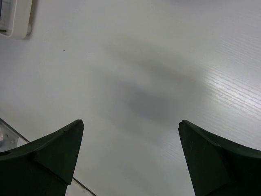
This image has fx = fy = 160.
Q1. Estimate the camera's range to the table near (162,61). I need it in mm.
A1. 275 mm

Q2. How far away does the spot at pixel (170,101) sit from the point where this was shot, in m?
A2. 0.278 m

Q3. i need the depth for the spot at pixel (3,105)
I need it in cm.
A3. 44.7 cm

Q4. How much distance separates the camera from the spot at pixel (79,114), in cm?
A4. 35.3 cm

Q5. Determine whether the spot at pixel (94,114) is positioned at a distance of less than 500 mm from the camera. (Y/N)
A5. Y

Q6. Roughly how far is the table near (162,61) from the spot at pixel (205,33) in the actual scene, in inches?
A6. 3.0 in

